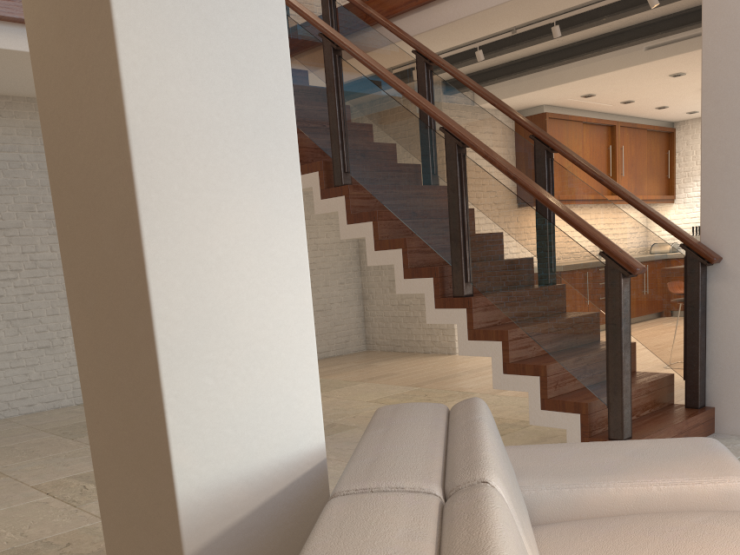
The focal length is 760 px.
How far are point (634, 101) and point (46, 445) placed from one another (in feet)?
25.4

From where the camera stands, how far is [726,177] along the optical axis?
14.5 ft

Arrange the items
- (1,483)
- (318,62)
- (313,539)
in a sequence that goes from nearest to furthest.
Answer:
(313,539) < (1,483) < (318,62)

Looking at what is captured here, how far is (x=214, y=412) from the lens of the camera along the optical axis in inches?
68.2

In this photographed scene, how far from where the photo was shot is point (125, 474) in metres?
1.83

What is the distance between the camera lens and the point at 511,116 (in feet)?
17.5

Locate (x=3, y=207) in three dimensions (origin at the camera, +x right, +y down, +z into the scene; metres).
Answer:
(-3.31, -0.62, 7.04)

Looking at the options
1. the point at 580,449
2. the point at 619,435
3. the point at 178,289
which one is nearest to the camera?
the point at 178,289

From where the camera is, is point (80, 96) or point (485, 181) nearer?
point (80, 96)

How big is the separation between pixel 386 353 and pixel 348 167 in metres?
4.57

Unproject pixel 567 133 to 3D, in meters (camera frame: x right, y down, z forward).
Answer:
(2.44, -1.74, 9.78)

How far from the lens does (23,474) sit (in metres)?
4.72

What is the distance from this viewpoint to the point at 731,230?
439cm

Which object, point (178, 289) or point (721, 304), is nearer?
point (178, 289)

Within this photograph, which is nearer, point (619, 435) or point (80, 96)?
point (80, 96)

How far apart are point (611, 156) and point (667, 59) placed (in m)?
3.03

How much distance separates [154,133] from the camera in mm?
1675

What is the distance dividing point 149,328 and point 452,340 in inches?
293

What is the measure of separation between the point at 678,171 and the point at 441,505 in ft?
37.3

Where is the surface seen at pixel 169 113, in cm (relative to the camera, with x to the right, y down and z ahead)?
(-43, -34, 170)

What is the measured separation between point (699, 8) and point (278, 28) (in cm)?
593

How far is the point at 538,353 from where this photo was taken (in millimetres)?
4519

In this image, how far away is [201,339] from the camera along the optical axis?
5.65 feet
